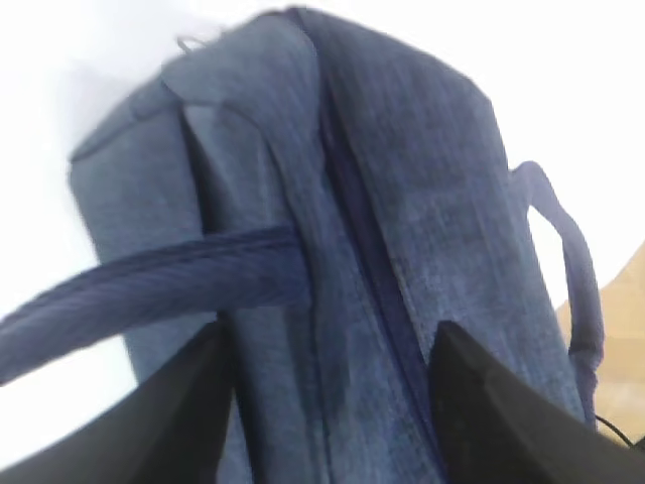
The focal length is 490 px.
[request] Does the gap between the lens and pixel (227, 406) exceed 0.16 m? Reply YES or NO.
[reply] NO.
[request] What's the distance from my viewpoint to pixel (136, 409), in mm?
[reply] About 79 mm.
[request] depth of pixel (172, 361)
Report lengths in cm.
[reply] About 9.5 cm.
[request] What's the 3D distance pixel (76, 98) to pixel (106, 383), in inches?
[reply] About 6.1 in.
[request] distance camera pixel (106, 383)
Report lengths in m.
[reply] About 0.275 m.
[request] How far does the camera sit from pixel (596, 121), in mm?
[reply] About 402 mm.
